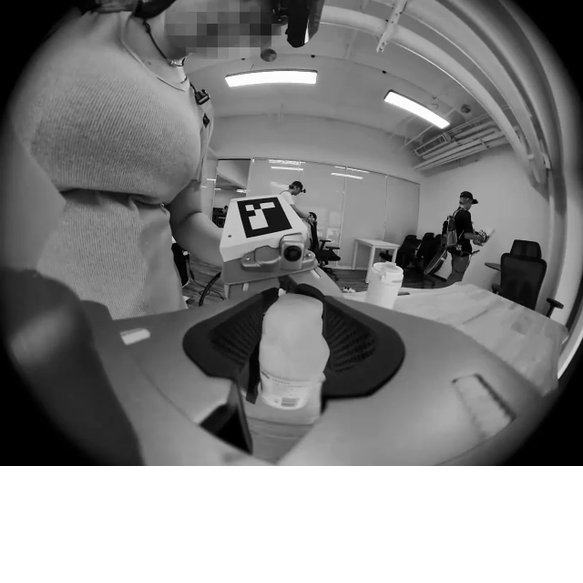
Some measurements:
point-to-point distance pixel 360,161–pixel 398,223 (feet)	5.9
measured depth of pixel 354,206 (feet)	9.8
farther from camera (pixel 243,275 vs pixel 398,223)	pixel 398,223
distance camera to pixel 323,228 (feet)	10.0
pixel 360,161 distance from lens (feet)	9.3
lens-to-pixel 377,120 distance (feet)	7.6
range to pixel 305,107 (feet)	7.8
